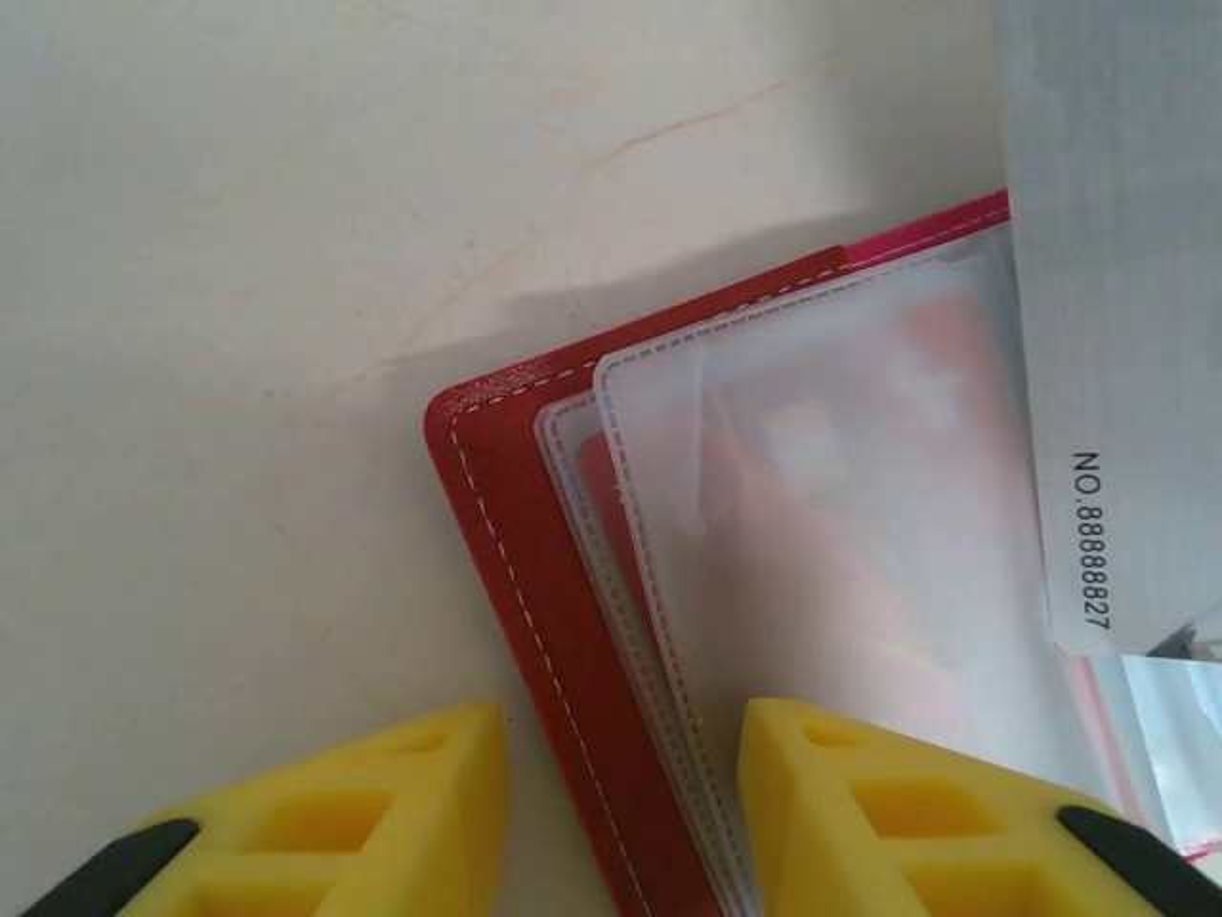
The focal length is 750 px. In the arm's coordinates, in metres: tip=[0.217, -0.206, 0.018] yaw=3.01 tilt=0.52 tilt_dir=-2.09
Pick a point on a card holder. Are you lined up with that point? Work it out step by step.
Card holder: at (543, 572)
Spot straight below the gripper: (623, 734)
Error right in the image: about -0.010 m
Error up in the image: about 0.021 m
Image right, in the arm's axes = (cos(yaw), sin(yaw)) = (cos(3.01), sin(3.01)) = (-0.991, 0.131)
Image up, in the arm's axes = (-sin(yaw), cos(yaw)) = (-0.131, -0.991)
Move = error right * image right + error up * image up = -0.010 * (-0.991, 0.131) + 0.021 * (-0.131, -0.991) = (0.007, -0.022) m
Target = tip + move = (0.217, -0.206) + (0.007, -0.022) = (0.224, -0.228) m
Length of the move = sqrt(0.007^2 + (-0.022)^2) = 0.023 m
Lined up (within 0.02 m)? 0.023 >= 0.02, so no
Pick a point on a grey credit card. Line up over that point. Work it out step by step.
Grey credit card: at (1129, 287)
Spot straight below the gripper: (623, 734)
Error right in the image: about 0.052 m
Error up in the image: about 0.052 m
Image right, in the arm's axes = (cos(yaw), sin(yaw)) = (cos(3.01), sin(3.01)) = (-0.991, 0.131)
Image up, in the arm's axes = (-sin(yaw), cos(yaw)) = (-0.131, -0.991)
Move = error right * image right + error up * image up = 0.052 * (-0.991, 0.131) + 0.052 * (-0.131, -0.991) = (-0.058, -0.045) m
Target = tip + move = (0.217, -0.206) + (-0.058, -0.045) = (0.159, -0.251) m
Length of the move = sqrt((-0.058)^2 + (-0.045)^2) = 0.073 m
Lined up to begin with (within 0.02 m)? 0.073 >= 0.02, so no
